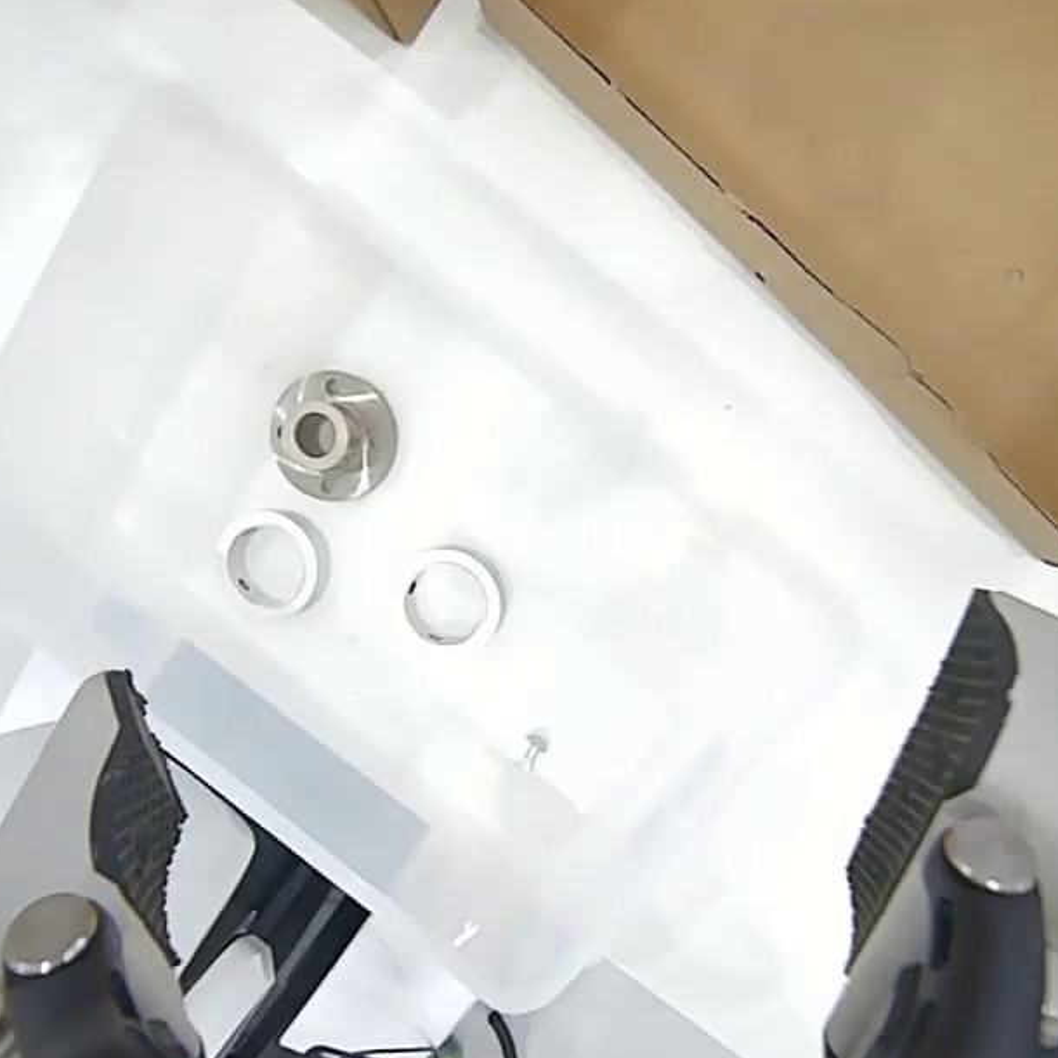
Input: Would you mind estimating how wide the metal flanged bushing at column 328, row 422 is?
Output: ~5.1 cm
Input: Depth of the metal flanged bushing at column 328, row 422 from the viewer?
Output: ~35.5 cm
